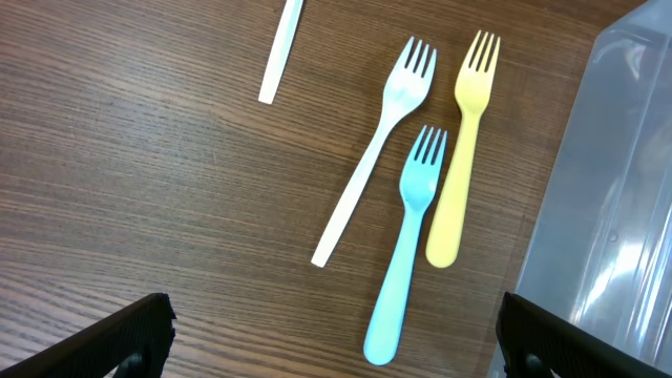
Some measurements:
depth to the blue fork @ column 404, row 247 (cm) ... 23
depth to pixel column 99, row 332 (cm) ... 7
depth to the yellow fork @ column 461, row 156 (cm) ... 23
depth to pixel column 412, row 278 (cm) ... 23
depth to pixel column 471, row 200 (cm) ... 24
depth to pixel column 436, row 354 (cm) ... 23
